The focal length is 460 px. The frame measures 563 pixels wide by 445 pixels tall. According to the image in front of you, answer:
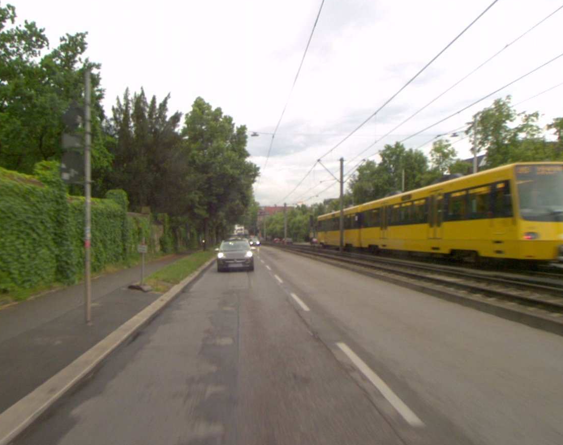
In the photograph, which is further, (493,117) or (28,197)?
(493,117)

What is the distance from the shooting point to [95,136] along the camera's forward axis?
31613mm

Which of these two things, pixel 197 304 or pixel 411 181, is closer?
pixel 197 304

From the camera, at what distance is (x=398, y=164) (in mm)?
75941

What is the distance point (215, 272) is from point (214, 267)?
116 inches

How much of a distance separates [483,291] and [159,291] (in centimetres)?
897

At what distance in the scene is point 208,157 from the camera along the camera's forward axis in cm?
3868

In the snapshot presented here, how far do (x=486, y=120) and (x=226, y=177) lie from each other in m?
26.5

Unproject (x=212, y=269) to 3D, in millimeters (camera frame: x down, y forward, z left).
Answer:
(2440, 23599, 3740)

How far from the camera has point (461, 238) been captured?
18317mm

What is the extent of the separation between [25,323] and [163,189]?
24474mm

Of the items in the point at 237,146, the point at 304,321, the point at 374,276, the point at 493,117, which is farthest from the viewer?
the point at 493,117

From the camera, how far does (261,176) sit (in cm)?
3993

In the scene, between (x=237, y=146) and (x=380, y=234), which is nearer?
(x=380, y=234)

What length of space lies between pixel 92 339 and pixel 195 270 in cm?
1340

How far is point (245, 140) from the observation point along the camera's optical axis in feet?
141

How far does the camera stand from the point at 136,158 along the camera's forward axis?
2994 centimetres

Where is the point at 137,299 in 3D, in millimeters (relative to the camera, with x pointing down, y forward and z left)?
(1998, 11551, 3787)

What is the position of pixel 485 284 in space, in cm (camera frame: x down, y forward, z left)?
(179, 1363, -567)

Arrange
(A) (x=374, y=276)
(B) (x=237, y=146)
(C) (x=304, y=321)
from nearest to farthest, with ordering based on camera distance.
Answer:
(C) (x=304, y=321), (A) (x=374, y=276), (B) (x=237, y=146)

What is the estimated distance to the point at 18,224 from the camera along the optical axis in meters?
10.2

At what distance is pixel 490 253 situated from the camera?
1665cm

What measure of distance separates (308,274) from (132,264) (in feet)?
27.7
